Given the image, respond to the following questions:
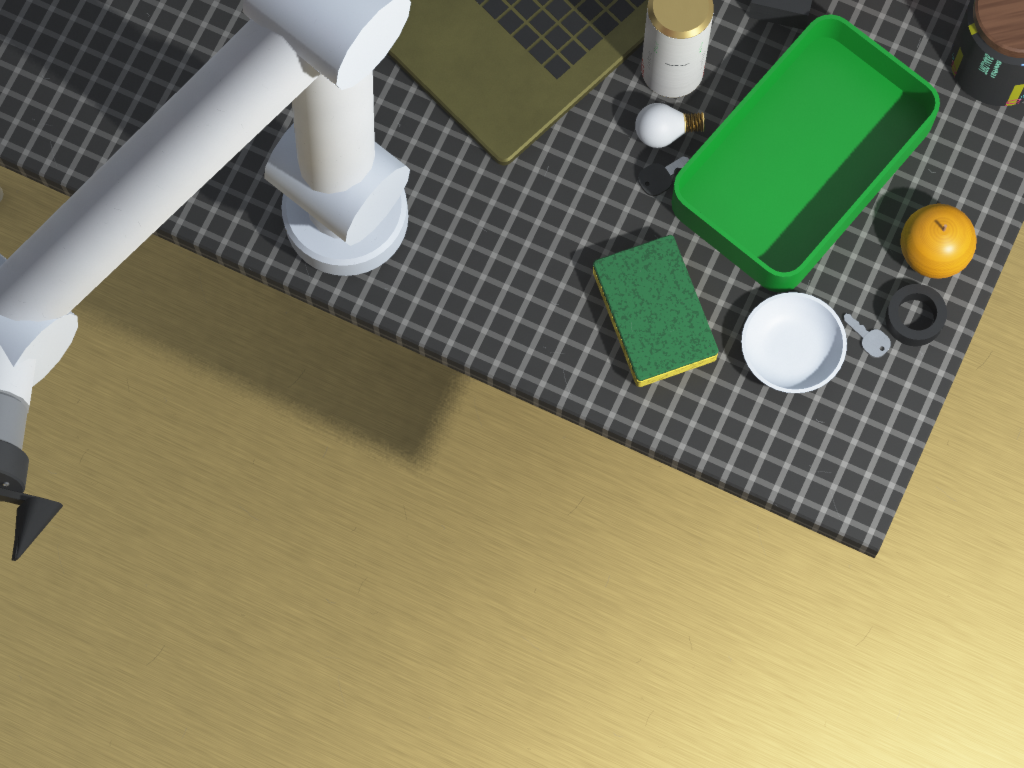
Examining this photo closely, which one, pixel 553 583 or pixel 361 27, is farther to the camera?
pixel 553 583

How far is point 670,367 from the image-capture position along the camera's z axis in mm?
2064

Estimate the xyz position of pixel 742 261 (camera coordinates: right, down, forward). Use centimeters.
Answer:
(19.0, -10.1, 209.3)

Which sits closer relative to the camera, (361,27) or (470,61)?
(361,27)

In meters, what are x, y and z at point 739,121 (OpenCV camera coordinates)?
(0.192, -0.221, 2.138)

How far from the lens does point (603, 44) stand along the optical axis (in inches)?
84.82

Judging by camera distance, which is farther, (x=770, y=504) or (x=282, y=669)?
(x=282, y=669)

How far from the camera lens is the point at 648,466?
9.617 ft

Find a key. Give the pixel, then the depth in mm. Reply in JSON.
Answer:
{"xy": [869, 338], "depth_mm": 2092}

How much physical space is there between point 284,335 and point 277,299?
4.5 centimetres

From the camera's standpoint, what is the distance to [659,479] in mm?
2927

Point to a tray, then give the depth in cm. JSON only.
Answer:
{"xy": [804, 153], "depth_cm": 213.6}

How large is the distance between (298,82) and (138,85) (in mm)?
432

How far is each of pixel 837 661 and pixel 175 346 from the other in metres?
0.848

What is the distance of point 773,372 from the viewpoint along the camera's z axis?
6.833 feet

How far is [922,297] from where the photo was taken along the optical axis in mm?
2093

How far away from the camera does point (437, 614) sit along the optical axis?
2.887 metres

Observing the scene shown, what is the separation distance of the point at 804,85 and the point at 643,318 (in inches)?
10.07

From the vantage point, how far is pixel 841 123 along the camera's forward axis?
214.3 cm
